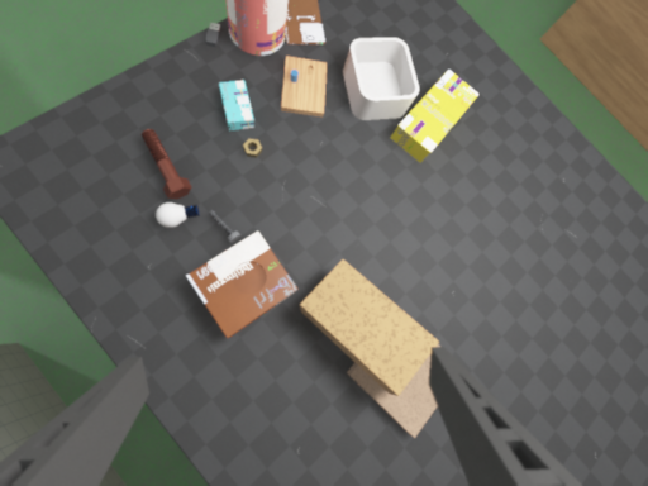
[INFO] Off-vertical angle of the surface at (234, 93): 90°
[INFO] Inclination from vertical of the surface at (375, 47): 1°
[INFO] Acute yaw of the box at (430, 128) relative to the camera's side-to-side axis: 51°
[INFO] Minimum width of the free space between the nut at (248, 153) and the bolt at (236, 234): 3 inches
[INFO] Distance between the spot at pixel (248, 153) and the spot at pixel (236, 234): 4 inches
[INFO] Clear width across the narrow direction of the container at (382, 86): 3 inches
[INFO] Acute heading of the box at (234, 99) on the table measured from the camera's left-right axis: 75°
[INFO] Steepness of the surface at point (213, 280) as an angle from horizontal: 0°
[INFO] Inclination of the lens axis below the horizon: 73°
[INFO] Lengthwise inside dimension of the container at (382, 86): 3 inches
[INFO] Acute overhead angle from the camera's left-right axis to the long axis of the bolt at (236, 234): 46°
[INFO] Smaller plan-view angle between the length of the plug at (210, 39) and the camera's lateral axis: 84°
